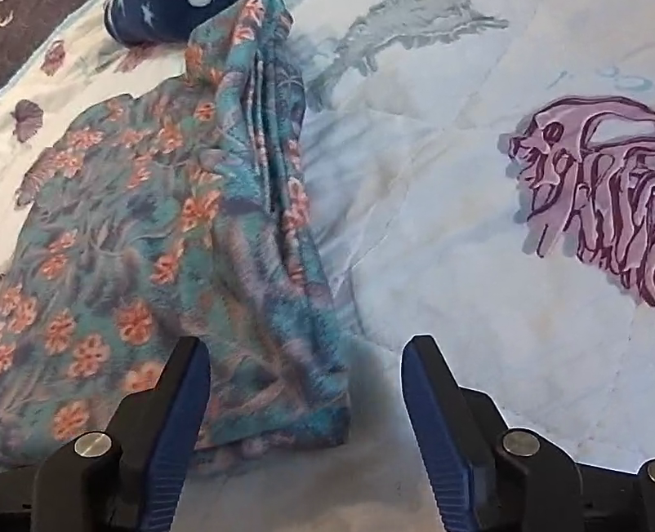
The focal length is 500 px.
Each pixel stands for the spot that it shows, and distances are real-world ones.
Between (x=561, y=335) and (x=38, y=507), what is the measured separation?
12.8 centimetres

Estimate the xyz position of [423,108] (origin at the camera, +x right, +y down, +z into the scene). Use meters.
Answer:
(0.043, -0.069, 0.211)

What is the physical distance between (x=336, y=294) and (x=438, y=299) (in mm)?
35

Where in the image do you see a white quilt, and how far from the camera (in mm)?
(468, 152), 183 mm

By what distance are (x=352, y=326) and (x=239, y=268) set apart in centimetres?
4.0

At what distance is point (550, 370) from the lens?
124 mm

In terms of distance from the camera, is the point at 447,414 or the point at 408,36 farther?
the point at 408,36

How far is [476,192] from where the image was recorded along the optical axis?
0.170 metres

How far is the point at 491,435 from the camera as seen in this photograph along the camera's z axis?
0.083 meters

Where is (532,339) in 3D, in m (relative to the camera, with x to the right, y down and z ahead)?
(0.057, 0.021, 0.131)

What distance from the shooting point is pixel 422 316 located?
0.493 ft

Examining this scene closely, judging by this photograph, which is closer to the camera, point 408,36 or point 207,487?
point 207,487

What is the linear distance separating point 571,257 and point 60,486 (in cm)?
14.3

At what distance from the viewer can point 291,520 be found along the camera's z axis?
5.28 inches

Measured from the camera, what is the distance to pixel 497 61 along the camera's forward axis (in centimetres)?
21.9

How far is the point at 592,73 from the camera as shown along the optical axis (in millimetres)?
198

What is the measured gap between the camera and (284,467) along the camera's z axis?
5.70 inches

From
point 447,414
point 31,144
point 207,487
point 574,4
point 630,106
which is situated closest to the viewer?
point 447,414
